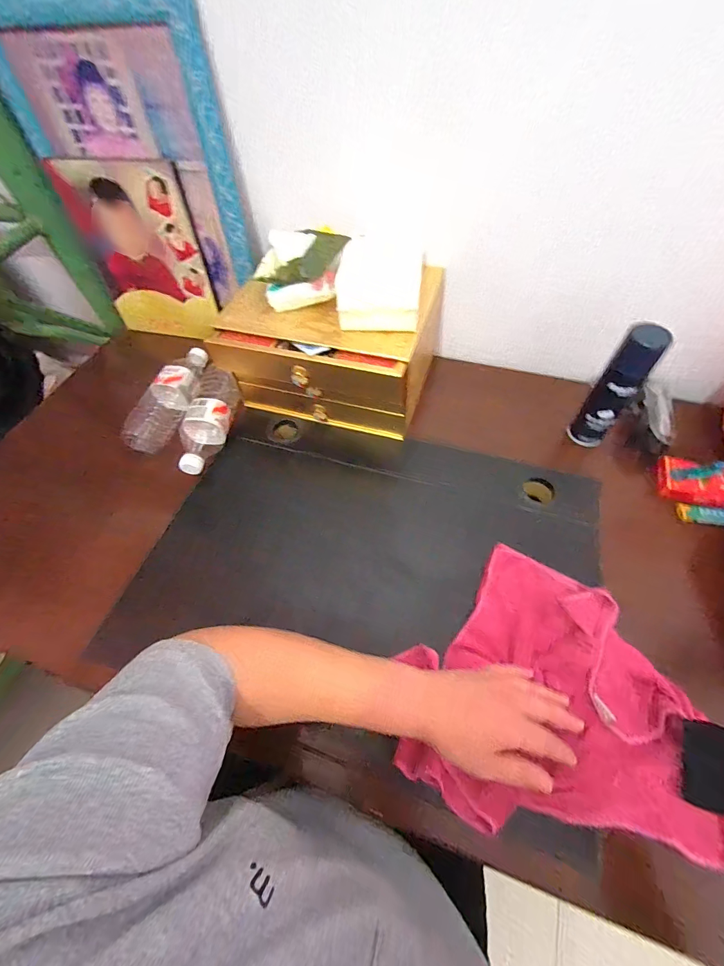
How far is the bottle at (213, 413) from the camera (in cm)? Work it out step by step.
Endpoints: (229, 372), (183, 473)
Real size ≈ 18.7 cm
Apparent size = √((229 − 183)² + (473 − 372)²) = 111 px
Focal length ≈ 380 px
Depth = focal length × real size / apparent size = 380 × 18.7 / 111 = 64.0 cm
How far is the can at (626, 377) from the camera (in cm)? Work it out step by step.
Endpoints: (657, 324), (577, 445)
Real size ≈ 20.6 cm
Apparent size = √((657 − 577)² + (445 − 324)²) = 145 px
Depth = focal length × real size / apparent size = 380 × 20.6 / 145 = 54.0 cm
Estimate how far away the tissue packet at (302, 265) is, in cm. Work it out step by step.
Endpoints: (268, 304), (349, 238)
Real size ≈ 15.0 cm
Apparent size = √((349 − 268)² + (304 − 238)²) = 104 px
Depth = focal length × real size / apparent size = 380 × 15.0 / 104 = 54.8 cm
